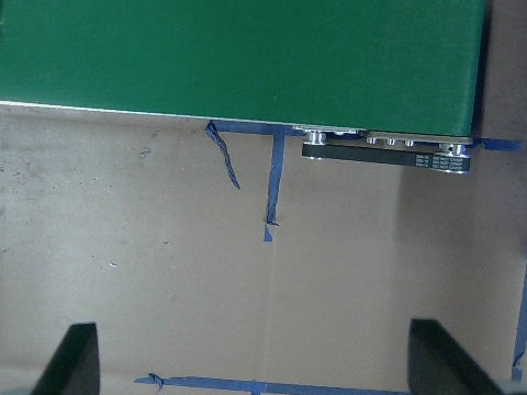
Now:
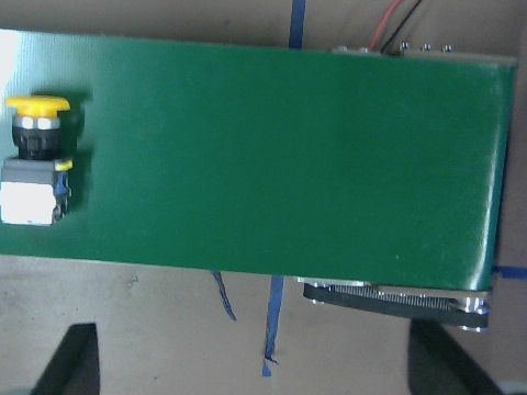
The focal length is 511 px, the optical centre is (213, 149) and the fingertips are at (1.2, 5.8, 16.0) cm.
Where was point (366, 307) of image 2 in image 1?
[358, 158]
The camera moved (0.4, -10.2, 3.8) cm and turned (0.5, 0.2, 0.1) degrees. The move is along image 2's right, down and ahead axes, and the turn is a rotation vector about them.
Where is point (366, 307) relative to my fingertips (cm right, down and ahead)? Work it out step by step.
In image 1: (358, 158)
Lens distortion: small
Without the rotation = (358, 158) rotated by (-0.5, -0.2, -0.1) degrees = (356, 162)
Disparity in y = 162 − 307 = -145 px
Pixels from centre = 162 − 149 = 13 px
Depth = (focal length × move down − pixels from centre × move ahead) ÷ disparity = (511 × (-10.2) − 13 × 3.8) ÷ (-145) = (-5212.2 − 49.4) ÷ (-145) = -5261.6 ÷ (-145) = 36.3 cm
Right of the camera = (x − centre x) × depth ÷ focal length = (366 − 213) × 36.3 ÷ 511 = 10.9 cm
Down from the camera = (y − centre y) × depth ÷ focal length = (307 − 149) × 36.3 ÷ 511 = 11.2 cm
From the fingertips = (right, down, depth) − fingertips = (10.9, 11.2, 36.3) − (1.2, 5.8, 16.0) = (9.7, 5.4, 20.3) cm
Between the fingers? no
